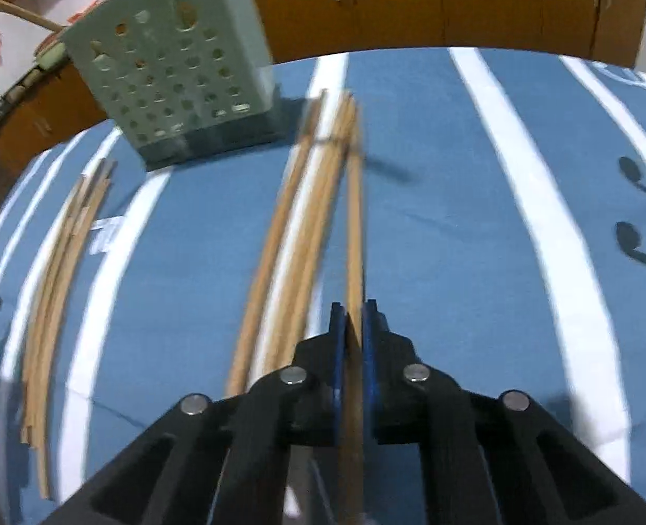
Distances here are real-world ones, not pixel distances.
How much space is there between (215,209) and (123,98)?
0.113 metres

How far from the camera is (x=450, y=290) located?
129 mm

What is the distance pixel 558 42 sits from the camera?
34.88 inches

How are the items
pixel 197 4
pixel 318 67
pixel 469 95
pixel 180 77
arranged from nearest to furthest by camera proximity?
pixel 197 4 < pixel 180 77 < pixel 469 95 < pixel 318 67

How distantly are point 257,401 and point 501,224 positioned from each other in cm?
13.3

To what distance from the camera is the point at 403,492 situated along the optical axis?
0.091 meters

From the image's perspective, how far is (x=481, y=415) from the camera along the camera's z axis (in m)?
0.066

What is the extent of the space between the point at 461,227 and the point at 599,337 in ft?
0.281

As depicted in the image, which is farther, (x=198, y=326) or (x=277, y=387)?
(x=198, y=326)

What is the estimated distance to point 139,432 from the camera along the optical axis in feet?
0.402

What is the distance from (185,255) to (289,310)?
7.7 centimetres

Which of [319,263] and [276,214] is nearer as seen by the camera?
[319,263]

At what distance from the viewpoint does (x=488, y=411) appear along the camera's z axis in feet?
0.220

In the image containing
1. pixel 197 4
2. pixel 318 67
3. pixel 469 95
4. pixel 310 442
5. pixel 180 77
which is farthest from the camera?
pixel 318 67

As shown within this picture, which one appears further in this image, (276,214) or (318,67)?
(318,67)

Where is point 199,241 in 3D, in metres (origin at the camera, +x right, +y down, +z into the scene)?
(-0.072, -0.011, 0.177)

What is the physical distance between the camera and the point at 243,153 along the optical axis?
8.41 inches

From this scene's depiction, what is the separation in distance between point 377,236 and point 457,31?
1.339 metres

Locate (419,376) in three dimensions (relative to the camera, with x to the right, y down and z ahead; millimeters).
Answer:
(24, 30, 78)

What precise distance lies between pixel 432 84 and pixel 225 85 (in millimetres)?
158

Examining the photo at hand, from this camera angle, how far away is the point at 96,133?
0.333 metres

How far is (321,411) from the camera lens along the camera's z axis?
73 mm

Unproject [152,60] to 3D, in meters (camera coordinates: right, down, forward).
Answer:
(-0.111, -0.121, 0.150)
